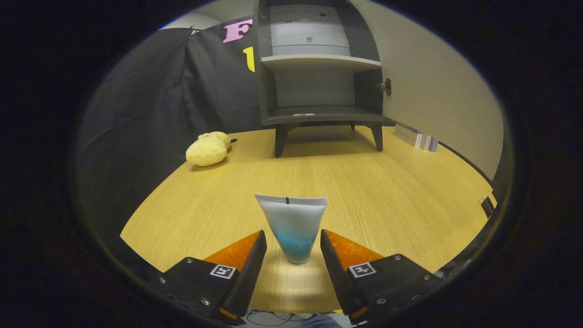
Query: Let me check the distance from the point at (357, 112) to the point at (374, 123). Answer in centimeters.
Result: 6.0
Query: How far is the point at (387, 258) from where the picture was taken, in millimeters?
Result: 67
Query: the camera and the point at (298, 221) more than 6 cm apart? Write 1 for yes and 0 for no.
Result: 1
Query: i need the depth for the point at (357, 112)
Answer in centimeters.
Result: 37.4
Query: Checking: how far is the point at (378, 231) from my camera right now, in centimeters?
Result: 17.8
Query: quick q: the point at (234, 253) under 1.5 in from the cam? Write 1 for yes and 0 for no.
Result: 0
